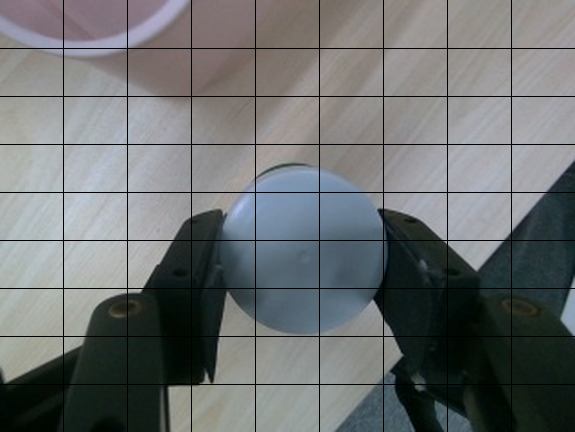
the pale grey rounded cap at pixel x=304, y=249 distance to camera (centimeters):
9.0
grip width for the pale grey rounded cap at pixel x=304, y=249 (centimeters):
4.0
